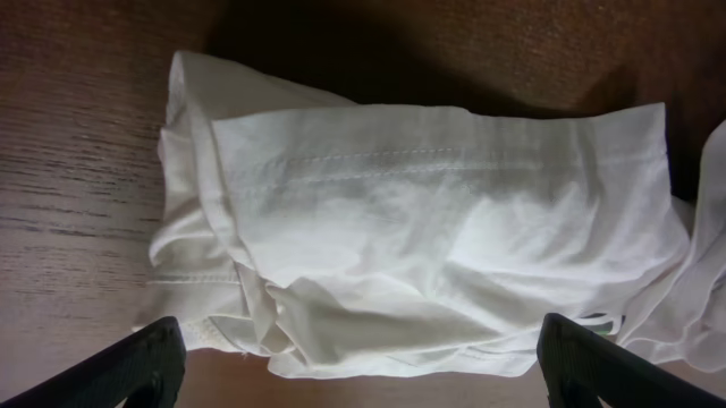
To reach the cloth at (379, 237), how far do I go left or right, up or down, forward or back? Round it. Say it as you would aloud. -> one centimetre right, zero centimetres up, four centimetres forward
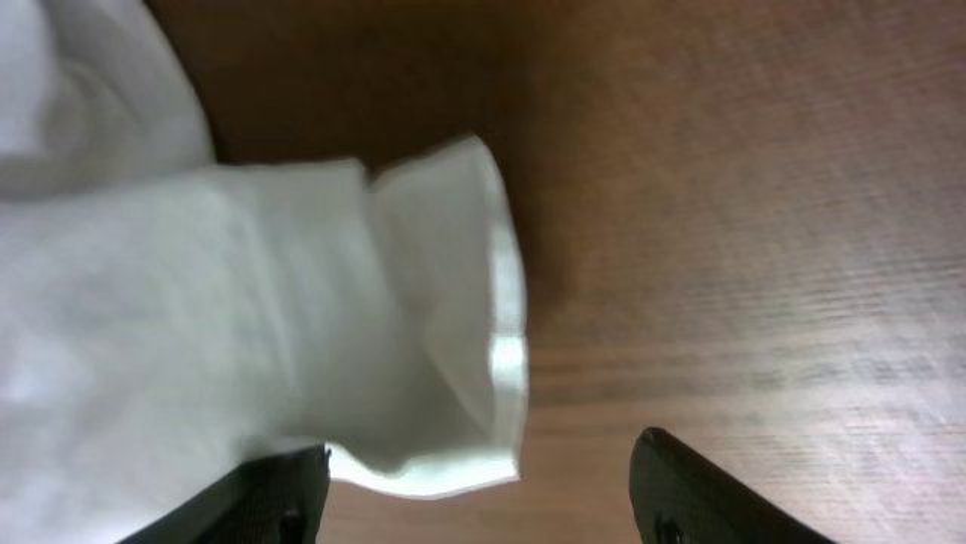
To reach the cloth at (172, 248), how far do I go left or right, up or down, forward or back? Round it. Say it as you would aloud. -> eight centimetres left, two centimetres up, five centimetres forward
